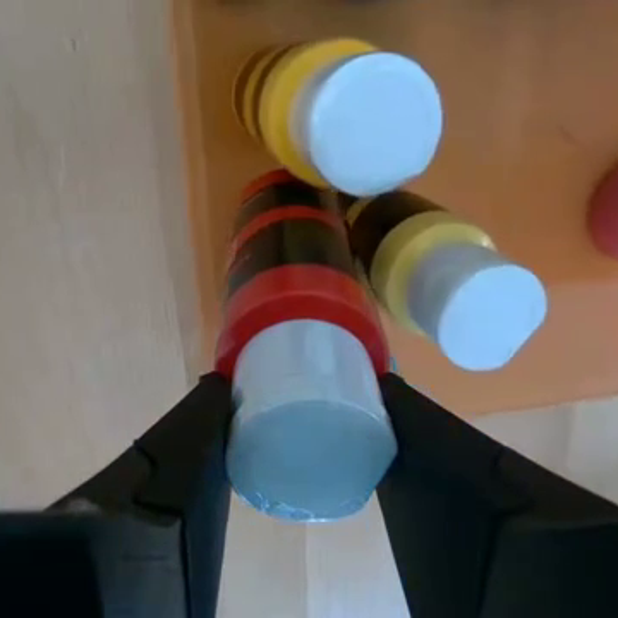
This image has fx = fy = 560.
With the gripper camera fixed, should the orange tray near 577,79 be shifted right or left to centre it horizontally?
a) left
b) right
a
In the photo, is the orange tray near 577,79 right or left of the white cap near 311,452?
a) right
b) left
a
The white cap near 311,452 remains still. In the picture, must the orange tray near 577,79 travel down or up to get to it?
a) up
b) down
b
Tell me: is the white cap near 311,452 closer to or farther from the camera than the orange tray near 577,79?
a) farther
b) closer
b
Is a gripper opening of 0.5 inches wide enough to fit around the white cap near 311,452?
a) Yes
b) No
b
